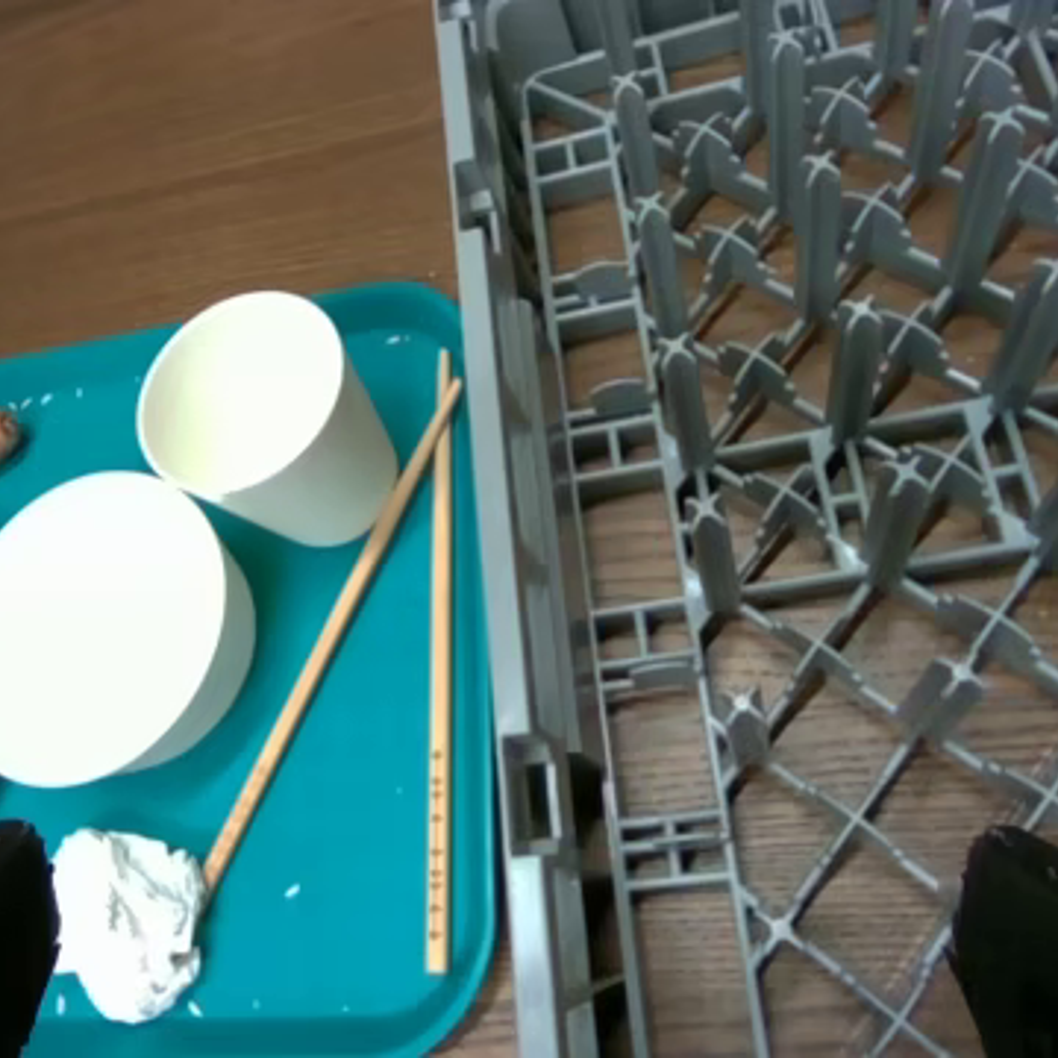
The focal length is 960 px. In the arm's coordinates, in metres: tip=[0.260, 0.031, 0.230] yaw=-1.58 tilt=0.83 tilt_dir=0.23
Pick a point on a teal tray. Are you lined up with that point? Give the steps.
Teal tray: pixel (318, 985)
Where the gripper would land if it went straight down: (682, 887)
Offset right in the picture ≈ -0.128 m
Offset up in the picture ≈ -0.033 m
Picture right, in the arm's axes = (cos(yaw), sin(yaw)) = (cos(-1.58), sin(-1.58)) = (-0.009, -1.000)
Picture up, in the arm's axes = (-sin(yaw), cos(yaw)) = (1.000, -0.009)
Move = offset right · picture right + offset up · picture up = -0.128 · (-0.009, -1.000) + (-0.033) · (1.000, -0.009) = (-0.032, 0.128) m
Goal = tip + move = (0.260, 0.031) + (-0.032, 0.128) = (0.228, 0.159) m
Distance to move = √((-0.032)² + 0.128²) = 0.132 m
Lined up (within 0.02 m)? 0.132 ≥ 0.02, so no
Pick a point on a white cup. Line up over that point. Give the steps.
White cup: pixel (260, 424)
Where the gripper would land if it went straight down: (682, 887)
Offset right in the picture ≈ -0.149 m
Offset up in the picture ≈ 0.165 m
Picture right, in the arm's axes = (cos(yaw), sin(yaw)) = (cos(-1.58), sin(-1.58)) = (-0.009, -1.000)
Picture up, in the arm's axes = (-sin(yaw), cos(yaw)) = (1.000, -0.009)
Move = offset right · picture right + offset up · picture up = -0.149 · (-0.009, -1.000) + 0.165 · (1.000, -0.009) = (0.166, 0.148) m
Goal = tip + move = (0.260, 0.031) + (0.166, 0.148) = (0.426, 0.179) m
Distance to move = √(0.166² + 0.148²) = 0.222 m
Lined up already (within 0.02 m)? 0.222 ≥ 0.02, so no
